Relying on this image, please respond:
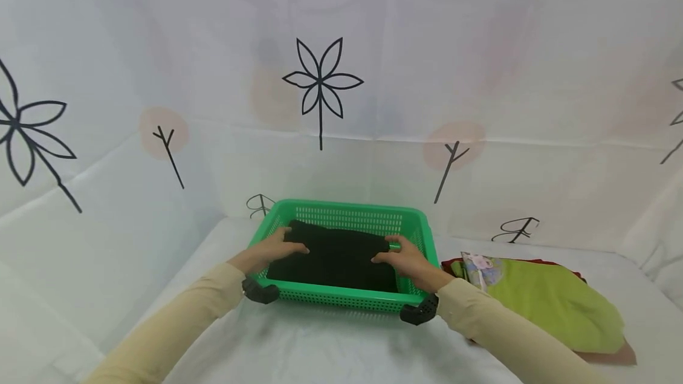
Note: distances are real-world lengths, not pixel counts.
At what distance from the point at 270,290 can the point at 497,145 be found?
49.3cm

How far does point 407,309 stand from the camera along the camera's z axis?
409 mm

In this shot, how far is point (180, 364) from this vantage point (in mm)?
449

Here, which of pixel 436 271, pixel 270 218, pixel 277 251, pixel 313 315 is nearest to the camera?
pixel 436 271

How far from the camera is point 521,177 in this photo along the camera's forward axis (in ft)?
1.876

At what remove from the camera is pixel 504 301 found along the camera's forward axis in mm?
502

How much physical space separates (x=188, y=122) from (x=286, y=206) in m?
0.294

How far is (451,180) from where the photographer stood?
23.49 inches

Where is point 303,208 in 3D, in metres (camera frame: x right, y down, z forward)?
(-0.093, 0.044, 0.688)

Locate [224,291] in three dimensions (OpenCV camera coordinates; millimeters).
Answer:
(-159, 150, 381)

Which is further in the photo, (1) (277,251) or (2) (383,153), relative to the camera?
(2) (383,153)

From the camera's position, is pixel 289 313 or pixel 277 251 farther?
pixel 289 313

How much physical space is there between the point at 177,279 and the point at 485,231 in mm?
709

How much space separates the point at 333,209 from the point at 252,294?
12.59 inches

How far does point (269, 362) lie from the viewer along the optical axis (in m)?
0.452

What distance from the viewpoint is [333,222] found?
2.230ft

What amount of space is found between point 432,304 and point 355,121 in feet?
1.193

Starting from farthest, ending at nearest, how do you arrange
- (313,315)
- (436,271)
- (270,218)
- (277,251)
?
(270,218)
(313,315)
(277,251)
(436,271)

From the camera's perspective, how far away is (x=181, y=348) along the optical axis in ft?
1.075

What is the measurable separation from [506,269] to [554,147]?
0.870 feet

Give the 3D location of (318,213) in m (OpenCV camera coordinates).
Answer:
(-0.055, 0.058, 0.686)

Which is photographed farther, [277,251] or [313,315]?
[313,315]

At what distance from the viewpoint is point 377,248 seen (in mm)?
880
